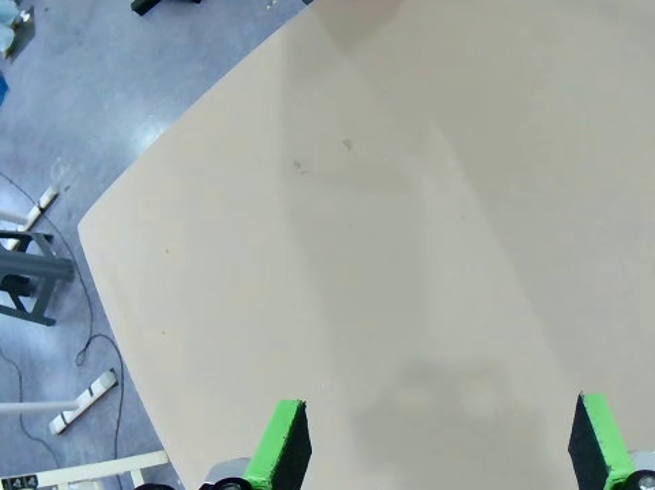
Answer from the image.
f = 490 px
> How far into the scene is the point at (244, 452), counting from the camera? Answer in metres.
approximately 0.48 m
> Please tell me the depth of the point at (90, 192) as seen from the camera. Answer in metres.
approximately 1.95 m
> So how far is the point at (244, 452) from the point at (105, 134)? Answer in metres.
approximately 1.87 m
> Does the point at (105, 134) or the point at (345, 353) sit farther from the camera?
the point at (105, 134)
